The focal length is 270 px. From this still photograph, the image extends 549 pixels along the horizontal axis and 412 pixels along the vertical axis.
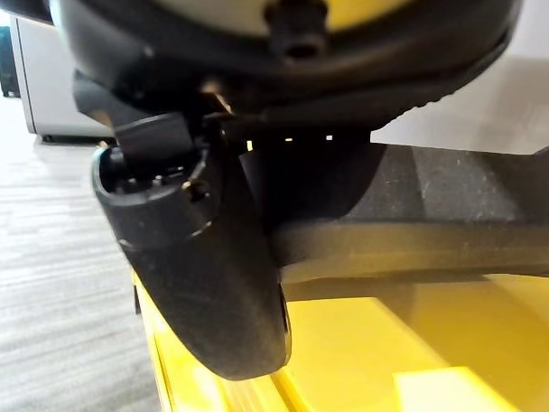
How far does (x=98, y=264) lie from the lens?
92.9 cm

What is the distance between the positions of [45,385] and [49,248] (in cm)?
55.6

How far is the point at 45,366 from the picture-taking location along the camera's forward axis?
60.4cm

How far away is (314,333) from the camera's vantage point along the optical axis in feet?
0.41

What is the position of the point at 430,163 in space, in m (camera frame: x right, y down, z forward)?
(0.049, -0.013, 0.085)

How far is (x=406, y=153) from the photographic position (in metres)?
0.09

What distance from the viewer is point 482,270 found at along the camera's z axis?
10.8cm

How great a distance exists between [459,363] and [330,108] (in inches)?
4.71

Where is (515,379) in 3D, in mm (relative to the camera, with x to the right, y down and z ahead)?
(92, 66, 101)

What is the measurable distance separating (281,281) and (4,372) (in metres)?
0.85

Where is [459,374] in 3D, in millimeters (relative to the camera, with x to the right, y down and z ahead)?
(74, 68, 108)

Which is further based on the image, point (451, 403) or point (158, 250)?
point (451, 403)

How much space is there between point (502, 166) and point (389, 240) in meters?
0.05

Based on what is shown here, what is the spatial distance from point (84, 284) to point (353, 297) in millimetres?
959

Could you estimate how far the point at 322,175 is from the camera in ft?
0.26

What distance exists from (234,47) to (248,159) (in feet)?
0.11

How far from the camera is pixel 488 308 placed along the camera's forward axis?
0.463ft

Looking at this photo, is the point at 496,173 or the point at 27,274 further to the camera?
the point at 27,274

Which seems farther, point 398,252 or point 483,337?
point 483,337

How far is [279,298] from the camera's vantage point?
0.07m

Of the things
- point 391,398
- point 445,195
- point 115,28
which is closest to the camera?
point 115,28

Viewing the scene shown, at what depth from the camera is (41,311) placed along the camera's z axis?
73.2 cm

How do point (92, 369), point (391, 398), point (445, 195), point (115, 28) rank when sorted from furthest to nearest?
point (92, 369)
point (391, 398)
point (445, 195)
point (115, 28)
